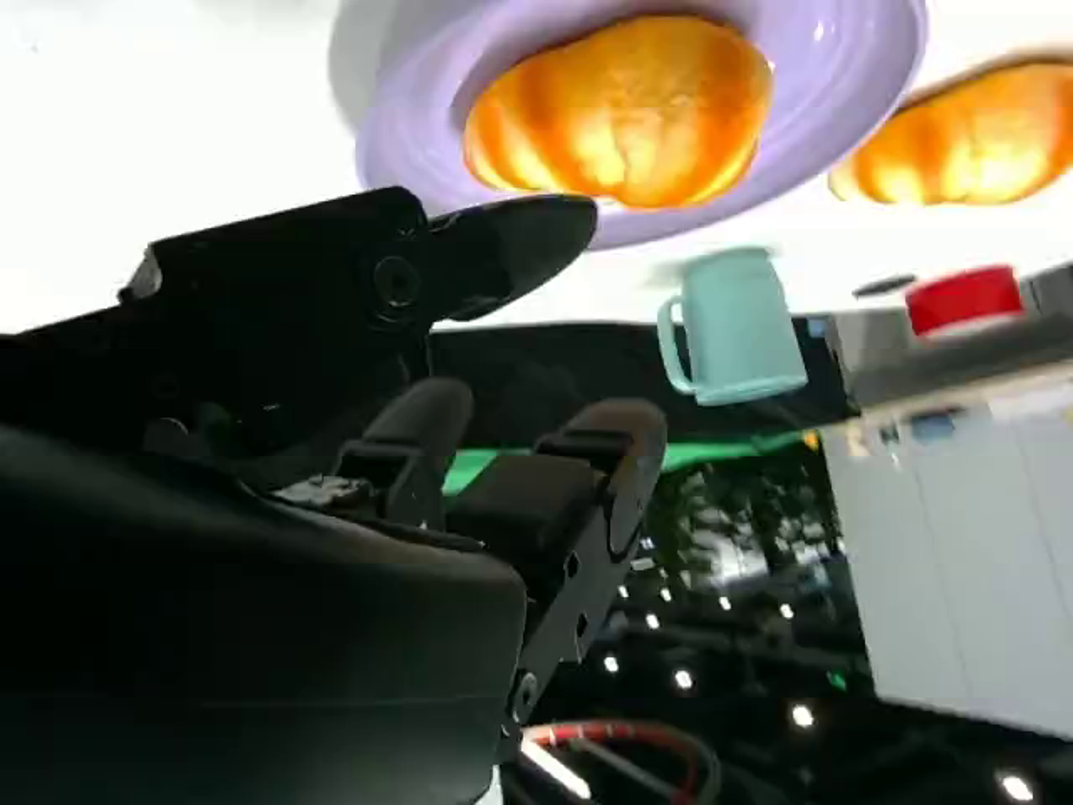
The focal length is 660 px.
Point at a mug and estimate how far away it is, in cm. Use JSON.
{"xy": [730, 326], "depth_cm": 44.9}
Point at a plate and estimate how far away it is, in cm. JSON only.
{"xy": [837, 52], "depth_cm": 22.5}
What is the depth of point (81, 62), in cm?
18.7
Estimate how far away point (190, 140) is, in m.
0.227
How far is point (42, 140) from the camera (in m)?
0.215
